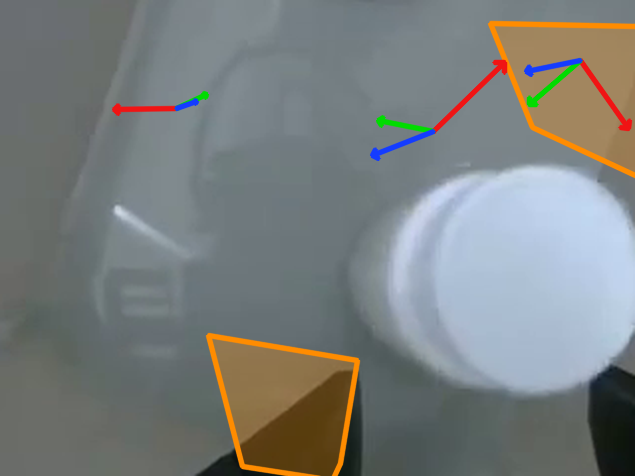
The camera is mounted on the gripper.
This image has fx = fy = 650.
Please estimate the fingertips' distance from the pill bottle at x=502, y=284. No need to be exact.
About 2 cm.
